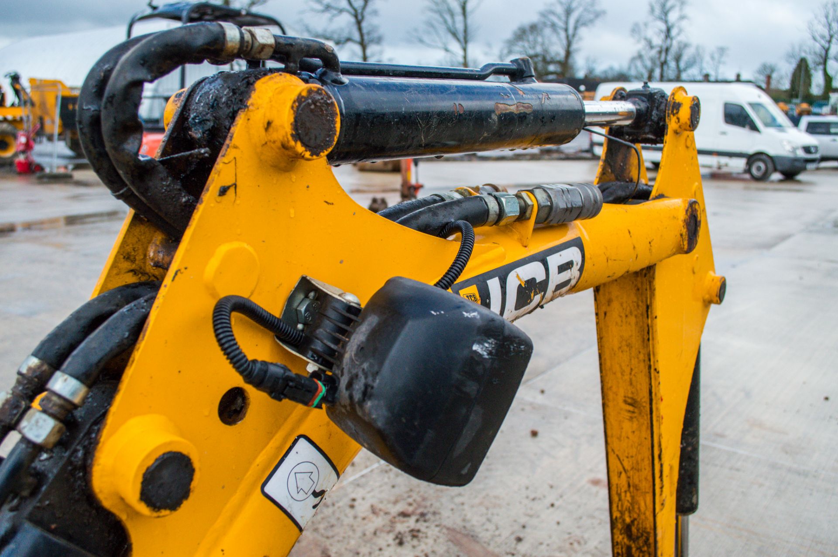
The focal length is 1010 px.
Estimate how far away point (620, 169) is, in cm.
155.0
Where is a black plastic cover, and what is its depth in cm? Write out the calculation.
Position in the image: (428, 379)
Opposite edges: (420, 478), (435, 289)
Size in pixels = √((435 - 420)² + (478 - 289)²) = 190 px
Real size ≈ 16.8 cm
Depth = focal length × real size / size in pixels = 1010 × 16.8 / 190 = 89.3 cm
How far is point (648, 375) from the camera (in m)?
1.47
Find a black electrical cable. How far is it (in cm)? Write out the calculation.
Position in the image: (261, 368)
Opposite edges: (216, 302), (314, 407)
Size in pixels = √((314 - 216)² + (407 - 302)²) = 144 px
Real size ≈ 12.4 cm
Depth = focal length × real size / size in pixels = 1010 × 12.4 / 144 = 87.0 cm
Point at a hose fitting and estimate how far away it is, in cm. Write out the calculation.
Position in the image: (565, 202)
Opposite edges: (519, 192), (602, 200)
Size in pixels = √((602 - 519)² + (200 - 192)²) = 83 px
Real size ≈ 10.1 cm
Depth = focal length × real size / size in pixels = 1010 × 10.1 / 83 = 122.9 cm
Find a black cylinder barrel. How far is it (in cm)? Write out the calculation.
Position in the image: (450, 116)
Opposite edges: (342, 121), (583, 111)
Size in pixels = √((583 - 342)² + (121 - 111)²) = 241 px
Real size ≈ 25.7 cm
Depth = focal length × real size / size in pixels = 1010 × 25.7 / 241 = 107.7 cm
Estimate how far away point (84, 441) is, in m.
0.84
